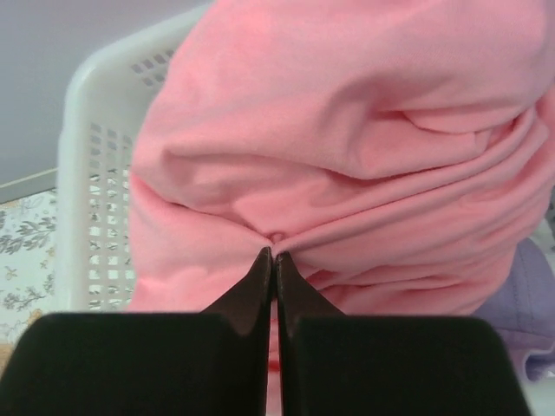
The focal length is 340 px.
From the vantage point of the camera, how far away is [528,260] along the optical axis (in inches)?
6.71

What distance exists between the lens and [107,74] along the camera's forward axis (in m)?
0.258

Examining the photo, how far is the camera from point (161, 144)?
0.468 ft

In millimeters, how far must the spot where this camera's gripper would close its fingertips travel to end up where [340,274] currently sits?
31

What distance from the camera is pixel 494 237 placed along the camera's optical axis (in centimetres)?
15.1

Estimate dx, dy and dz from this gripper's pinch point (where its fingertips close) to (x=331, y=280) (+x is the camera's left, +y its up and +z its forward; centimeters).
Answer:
(-2.6, -1.2, 0.6)

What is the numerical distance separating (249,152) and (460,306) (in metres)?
0.125

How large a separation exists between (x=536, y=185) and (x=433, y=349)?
152mm

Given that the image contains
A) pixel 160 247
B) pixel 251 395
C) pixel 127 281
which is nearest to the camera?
pixel 251 395

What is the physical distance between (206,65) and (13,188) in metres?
0.390

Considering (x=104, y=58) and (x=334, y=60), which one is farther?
(x=104, y=58)

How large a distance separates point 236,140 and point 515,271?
154 millimetres

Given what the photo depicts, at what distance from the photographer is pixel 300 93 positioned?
0.432ft

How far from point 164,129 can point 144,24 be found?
142 millimetres

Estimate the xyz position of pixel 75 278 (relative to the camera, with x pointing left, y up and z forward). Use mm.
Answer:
(133, -44, 223)

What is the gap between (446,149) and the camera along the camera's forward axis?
0.450ft

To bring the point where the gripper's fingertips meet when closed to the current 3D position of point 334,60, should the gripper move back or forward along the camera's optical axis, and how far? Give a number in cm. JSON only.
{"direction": "back", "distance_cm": 1.8}

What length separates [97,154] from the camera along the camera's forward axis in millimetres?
259

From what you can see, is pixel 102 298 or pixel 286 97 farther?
pixel 102 298

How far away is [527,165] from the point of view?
0.150 meters

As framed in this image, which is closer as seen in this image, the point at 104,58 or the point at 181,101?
the point at 181,101

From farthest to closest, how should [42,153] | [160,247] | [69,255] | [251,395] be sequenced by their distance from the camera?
[42,153]
[69,255]
[160,247]
[251,395]

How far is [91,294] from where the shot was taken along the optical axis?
22.7 cm

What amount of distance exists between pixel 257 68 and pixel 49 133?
0.305 metres

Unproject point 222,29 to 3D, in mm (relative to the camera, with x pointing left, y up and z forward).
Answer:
(27, 89, 165)

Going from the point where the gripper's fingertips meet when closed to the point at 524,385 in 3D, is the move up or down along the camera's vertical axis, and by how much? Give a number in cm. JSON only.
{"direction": "down", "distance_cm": 5.5}

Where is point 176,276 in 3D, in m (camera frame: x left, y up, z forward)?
(0.047, -0.030, 0.158)
